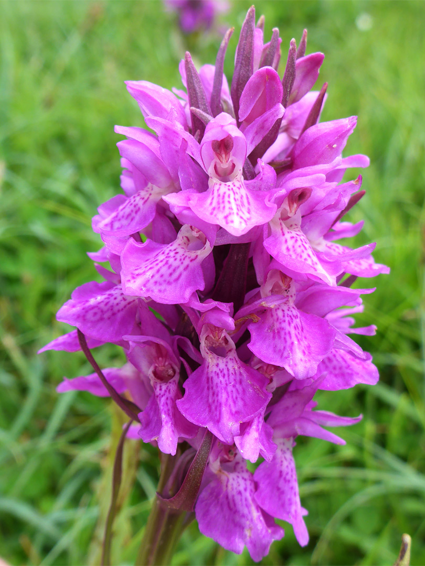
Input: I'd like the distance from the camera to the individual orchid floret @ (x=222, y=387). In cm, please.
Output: Its depth is about 9.4 centimetres.
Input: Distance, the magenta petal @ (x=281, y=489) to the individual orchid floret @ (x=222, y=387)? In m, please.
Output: Around 0.019 metres, point to point.
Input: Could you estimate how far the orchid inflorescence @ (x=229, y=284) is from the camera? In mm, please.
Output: The orchid inflorescence @ (x=229, y=284) sits about 96 millimetres away.
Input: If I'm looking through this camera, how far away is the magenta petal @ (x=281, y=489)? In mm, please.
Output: About 103 millimetres.
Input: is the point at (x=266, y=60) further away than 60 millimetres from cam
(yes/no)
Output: Yes.
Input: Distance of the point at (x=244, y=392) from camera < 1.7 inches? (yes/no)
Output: No.
